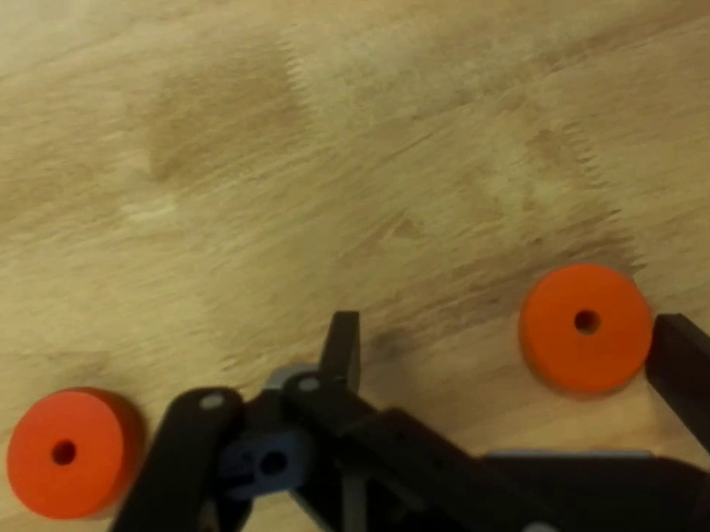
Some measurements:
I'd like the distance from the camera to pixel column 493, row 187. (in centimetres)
17.3 centimetres
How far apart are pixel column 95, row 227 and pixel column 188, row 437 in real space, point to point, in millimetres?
116 millimetres
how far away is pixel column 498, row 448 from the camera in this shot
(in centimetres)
15.6 centimetres
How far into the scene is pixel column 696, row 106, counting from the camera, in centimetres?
16.9 centimetres
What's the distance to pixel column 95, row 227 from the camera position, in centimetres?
19.0 centimetres
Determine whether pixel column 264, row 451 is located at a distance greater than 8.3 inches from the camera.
no
